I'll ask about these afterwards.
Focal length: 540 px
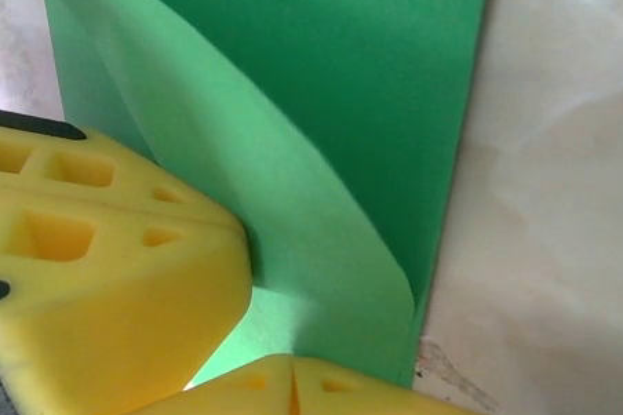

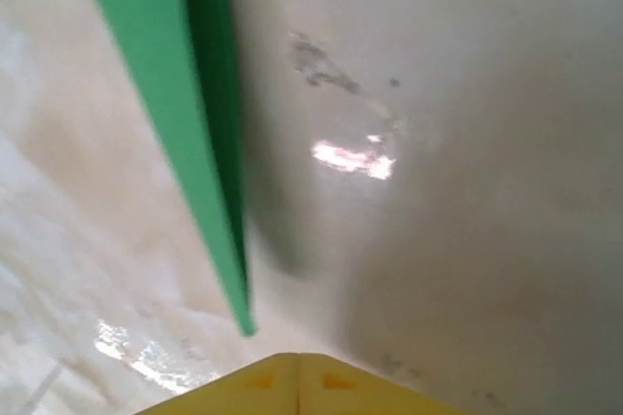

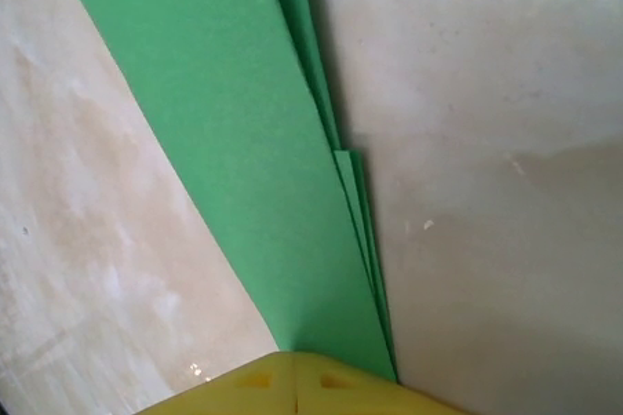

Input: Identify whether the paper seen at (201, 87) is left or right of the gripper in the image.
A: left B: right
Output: A
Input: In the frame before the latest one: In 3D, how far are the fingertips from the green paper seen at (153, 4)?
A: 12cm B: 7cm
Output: B
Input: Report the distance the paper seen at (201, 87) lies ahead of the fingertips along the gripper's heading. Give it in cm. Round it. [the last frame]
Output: 1cm
